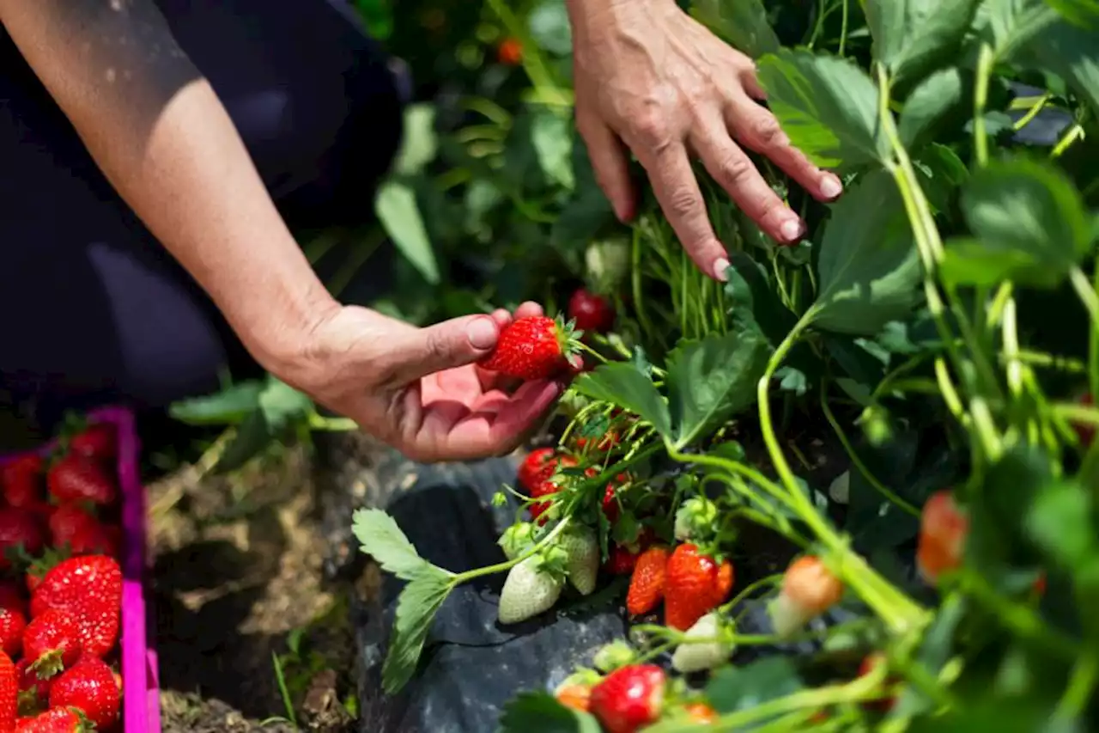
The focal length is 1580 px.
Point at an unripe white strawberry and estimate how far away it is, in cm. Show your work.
Pixel: (804, 595)
Endpoints: (775, 633), (825, 567)
Size in the image = √((825 - 775)² + (633 - 567)²) = 83 px
Actual size ≈ 3.5 cm
Depth = focal length · actual size / size in the image = 1580 · 3.5 / 83 = 66.6 cm
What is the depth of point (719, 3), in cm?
89.9
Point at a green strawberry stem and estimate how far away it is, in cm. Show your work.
Pixel: (820, 526)
Endpoints: (762, 375), (897, 632)
Size in the image = √((897 - 762)² + (632 - 375)²) = 290 px
Actual size ≈ 12.0 cm
Depth = focal length · actual size / size in the image = 1580 · 12.0 / 290 = 65.4 cm
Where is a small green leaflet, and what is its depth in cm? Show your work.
Pixel: (867, 259)
Endpoints: (856, 332), (880, 172)
Size in the image = √((880 - 856)² + (332 - 172)²) = 162 px
Actual size ≈ 7.8 cm
Depth = focal length · actual size / size in the image = 1580 · 7.8 / 162 = 76.1 cm
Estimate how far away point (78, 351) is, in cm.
111.6
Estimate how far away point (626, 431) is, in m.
0.88
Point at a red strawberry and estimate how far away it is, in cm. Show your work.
Pixel: (532, 349)
Endpoints: (479, 363), (576, 337)
Size in the image = √((576 - 479)² + (363 - 337)²) = 100 px
Actual size ≈ 5.4 cm
Depth = focal length · actual size / size in the image = 1580 · 5.4 / 100 = 85.3 cm
